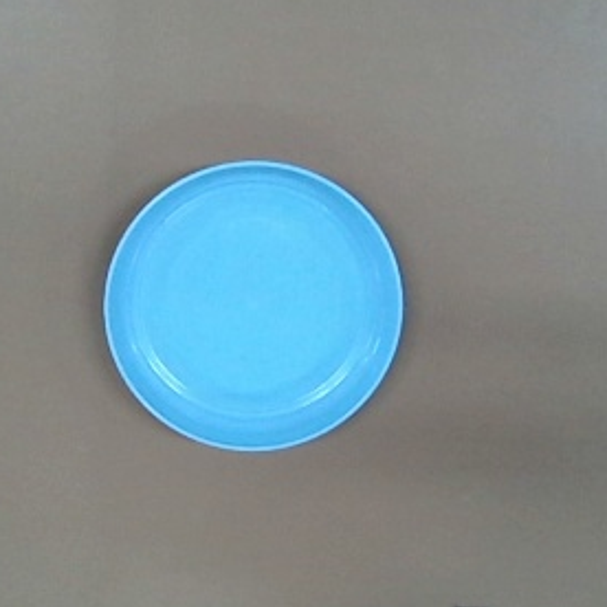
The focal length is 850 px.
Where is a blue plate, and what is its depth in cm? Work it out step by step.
Pixel: (254, 293)
Edges: (104, 305), (401, 305)
Apparent size = 401 - 104 = 297 px
Real size ≈ 19.8 cm
Distance = focal length · real size / apparent size = 850 · 19.8 / 297 = 56.7 cm
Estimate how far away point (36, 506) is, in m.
0.619
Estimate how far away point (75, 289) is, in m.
0.580
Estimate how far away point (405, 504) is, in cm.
62.6
